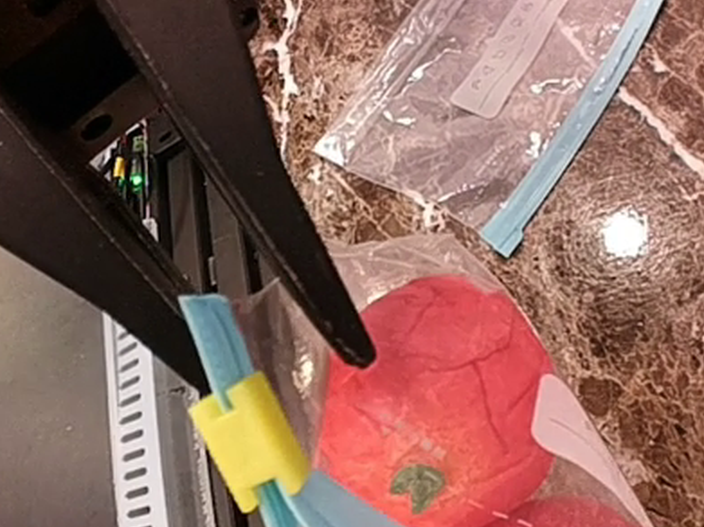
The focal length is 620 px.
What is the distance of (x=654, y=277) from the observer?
0.760 ft

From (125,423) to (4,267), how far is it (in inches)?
8.72

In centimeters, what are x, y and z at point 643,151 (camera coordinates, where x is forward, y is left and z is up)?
(25.3, -13.0, 5.1)

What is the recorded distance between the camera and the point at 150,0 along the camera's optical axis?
77 mm

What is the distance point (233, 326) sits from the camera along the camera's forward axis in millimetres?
87

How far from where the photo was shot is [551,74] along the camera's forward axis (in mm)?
289

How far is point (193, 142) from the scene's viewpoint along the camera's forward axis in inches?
3.26

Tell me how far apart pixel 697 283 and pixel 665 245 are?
2.1 cm

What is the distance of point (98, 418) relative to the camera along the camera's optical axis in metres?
0.34

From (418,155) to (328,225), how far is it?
0.06 metres

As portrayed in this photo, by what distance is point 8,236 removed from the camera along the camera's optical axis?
0.08 meters

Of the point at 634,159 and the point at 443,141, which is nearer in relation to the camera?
the point at 634,159

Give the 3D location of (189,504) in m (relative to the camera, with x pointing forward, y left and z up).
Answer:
(0.287, 0.081, -0.121)

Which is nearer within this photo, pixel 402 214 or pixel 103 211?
pixel 103 211

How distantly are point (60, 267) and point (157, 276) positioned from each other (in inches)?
0.56

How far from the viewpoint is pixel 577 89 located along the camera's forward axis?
0.28 m

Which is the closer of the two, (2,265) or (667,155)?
(667,155)
